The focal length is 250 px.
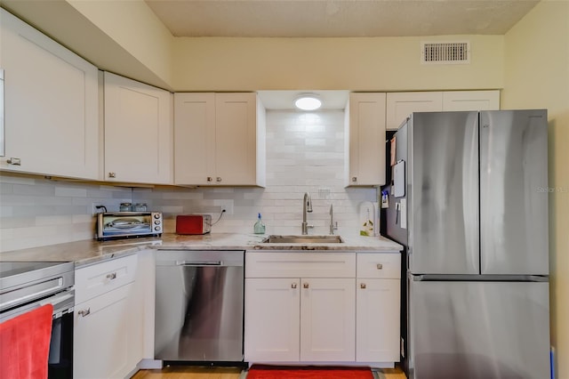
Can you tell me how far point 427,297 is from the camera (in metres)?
1.60

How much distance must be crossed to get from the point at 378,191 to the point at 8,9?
2712 millimetres

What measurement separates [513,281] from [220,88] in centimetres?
250

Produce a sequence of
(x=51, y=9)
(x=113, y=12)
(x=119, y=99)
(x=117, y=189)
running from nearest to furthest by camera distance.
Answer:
(x=51, y=9)
(x=113, y=12)
(x=119, y=99)
(x=117, y=189)

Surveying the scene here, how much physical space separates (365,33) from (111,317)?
273 centimetres

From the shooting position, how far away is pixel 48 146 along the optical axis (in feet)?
4.73

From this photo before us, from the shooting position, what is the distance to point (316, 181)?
2523mm

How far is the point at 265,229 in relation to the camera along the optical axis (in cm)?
247

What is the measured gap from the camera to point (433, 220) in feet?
5.23

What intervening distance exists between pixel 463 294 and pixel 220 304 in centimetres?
160

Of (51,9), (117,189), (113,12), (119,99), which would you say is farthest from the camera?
(117,189)

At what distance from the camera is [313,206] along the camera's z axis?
8.23 feet

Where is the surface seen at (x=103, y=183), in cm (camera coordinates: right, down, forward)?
(-153, -5, 212)

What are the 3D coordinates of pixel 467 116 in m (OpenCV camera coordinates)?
(1.15, -0.46, 1.58)

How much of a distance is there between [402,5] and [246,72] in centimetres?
125

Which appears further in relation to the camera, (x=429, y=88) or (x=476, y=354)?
(x=429, y=88)

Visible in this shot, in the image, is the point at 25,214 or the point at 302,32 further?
the point at 302,32

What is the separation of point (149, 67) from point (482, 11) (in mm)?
2459

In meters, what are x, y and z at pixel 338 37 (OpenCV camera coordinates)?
(0.45, -1.27, 2.11)

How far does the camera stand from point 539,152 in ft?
5.10

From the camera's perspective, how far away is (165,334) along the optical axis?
5.90 feet

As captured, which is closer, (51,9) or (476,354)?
(51,9)

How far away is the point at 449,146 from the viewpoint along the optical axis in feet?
5.23
